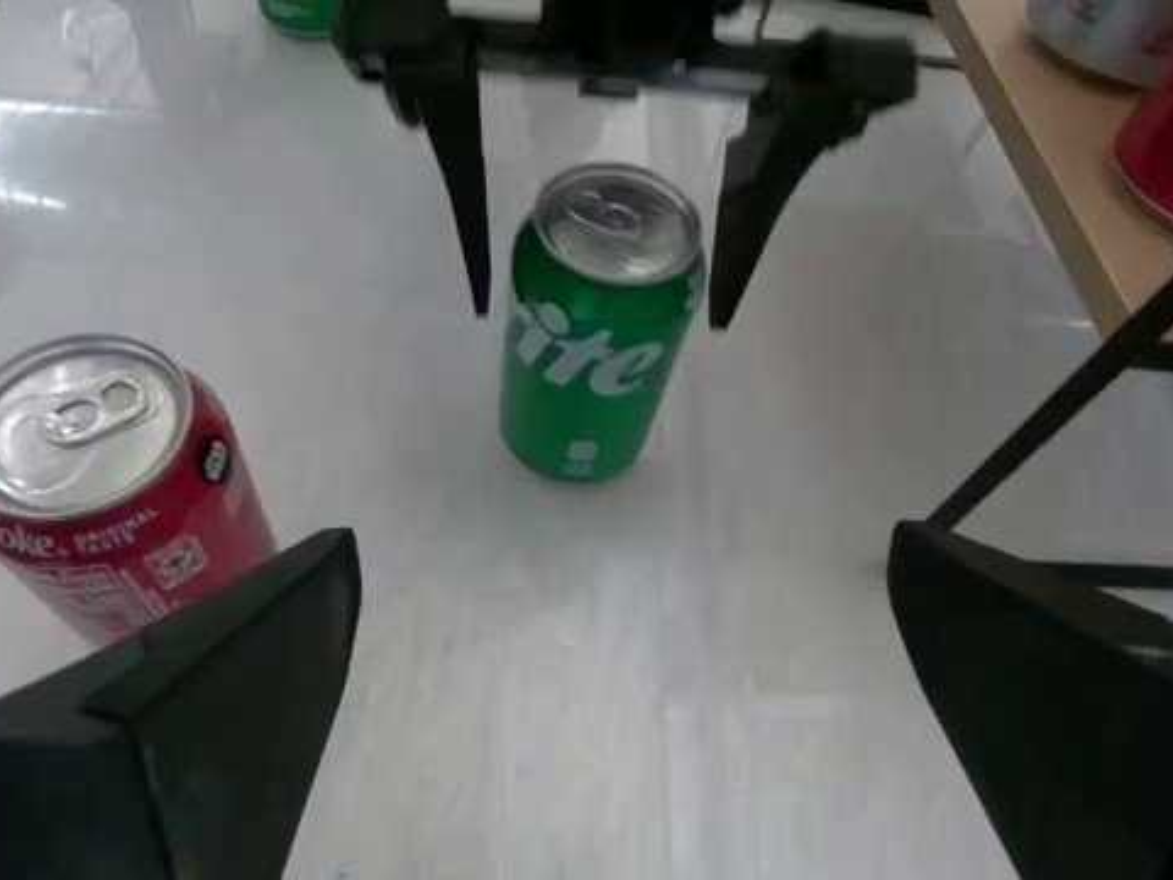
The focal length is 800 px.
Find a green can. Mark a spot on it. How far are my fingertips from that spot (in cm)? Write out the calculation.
Where the fingertips would meet: pixel (629, 578), depth: about 10.9 cm
Green can: pixel (604, 319), depth: about 25.2 cm
Forward = object depth - fingertip depth = 25.2 - 10.9 = 14.3 cm
Right of the fingertips: about 0.6 cm
Down from the fingertips: about -5.8 cm
Distance = sqrt(forward^2 + right^2 + down^2) = sqrt(14.3^2 + 0.6^2 + (-5.8)^2) = 15.4 cm
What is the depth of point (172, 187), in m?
0.422
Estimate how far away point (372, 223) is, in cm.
42.4
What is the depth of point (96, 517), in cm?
18.3
